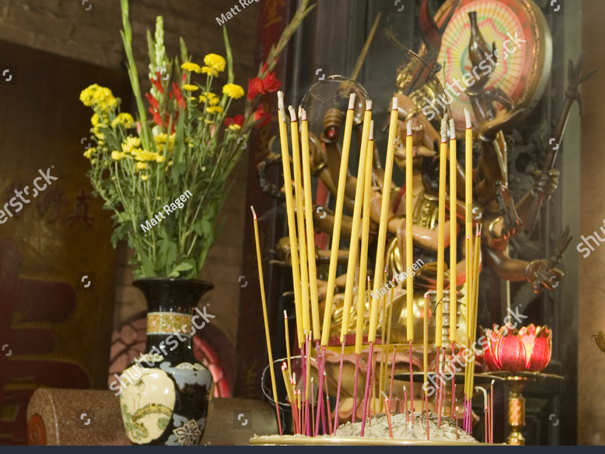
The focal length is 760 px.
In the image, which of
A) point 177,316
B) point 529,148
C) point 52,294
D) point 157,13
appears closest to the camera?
point 177,316

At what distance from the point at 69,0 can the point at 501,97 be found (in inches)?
91.7

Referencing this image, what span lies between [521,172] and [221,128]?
2188 mm

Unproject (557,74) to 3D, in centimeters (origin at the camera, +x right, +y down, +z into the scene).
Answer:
(69, -41, 205)

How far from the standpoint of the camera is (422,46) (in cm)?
239

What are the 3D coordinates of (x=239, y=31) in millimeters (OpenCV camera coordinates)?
(-346, -1086, 4254)

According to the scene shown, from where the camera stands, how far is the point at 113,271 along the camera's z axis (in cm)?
345

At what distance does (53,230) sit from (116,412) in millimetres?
1704

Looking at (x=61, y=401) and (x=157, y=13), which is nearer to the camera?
(x=61, y=401)

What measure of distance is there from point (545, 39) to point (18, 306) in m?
2.30

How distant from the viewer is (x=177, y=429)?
147 centimetres

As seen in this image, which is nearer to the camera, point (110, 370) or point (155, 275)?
point (155, 275)

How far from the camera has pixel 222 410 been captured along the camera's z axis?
2.05 meters

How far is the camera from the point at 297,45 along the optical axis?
272cm

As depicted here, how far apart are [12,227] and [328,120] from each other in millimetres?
1594

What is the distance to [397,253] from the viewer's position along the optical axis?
2.12 metres

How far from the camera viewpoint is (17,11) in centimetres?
345

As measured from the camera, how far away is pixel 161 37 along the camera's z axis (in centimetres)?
175

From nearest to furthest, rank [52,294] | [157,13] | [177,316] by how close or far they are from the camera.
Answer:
[177,316] < [52,294] < [157,13]

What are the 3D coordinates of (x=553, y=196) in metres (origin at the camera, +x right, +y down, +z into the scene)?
(0.66, -0.08, 2.00)

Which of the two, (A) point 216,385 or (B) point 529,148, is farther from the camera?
(A) point 216,385

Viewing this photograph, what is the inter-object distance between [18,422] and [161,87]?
1.90 metres

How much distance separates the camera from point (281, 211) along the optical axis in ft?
8.79
